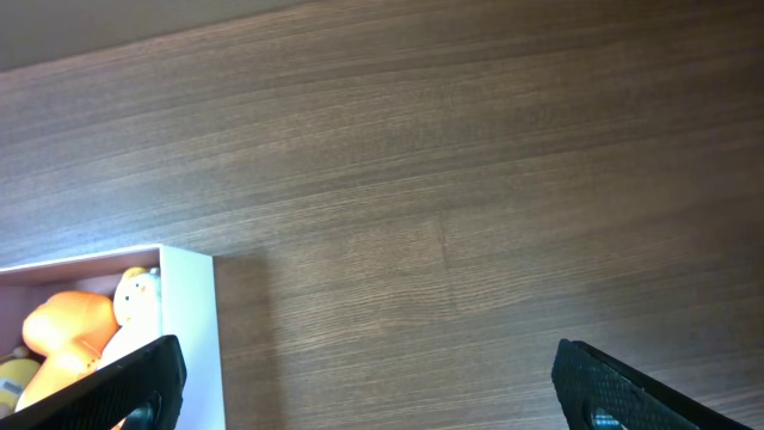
Input: What is the lateral distance, with direction, from the gripper tips to the plush duck at (139, 288)?
Output: 8.7 inches to the left.
Input: Question for the scene: gripper goes 3 inches ahead in its facing direction — is the orange toy at (69, 326) still beyond it? True or false?
Output: True.
Input: How far should I advance the hand so its fingertips are level with the plush duck at (139, 288)?
Output: 8.6 inches.
Input: Am I to the right of the orange toy at (69, 326), meaning I should slide left? True or false?
Output: True.
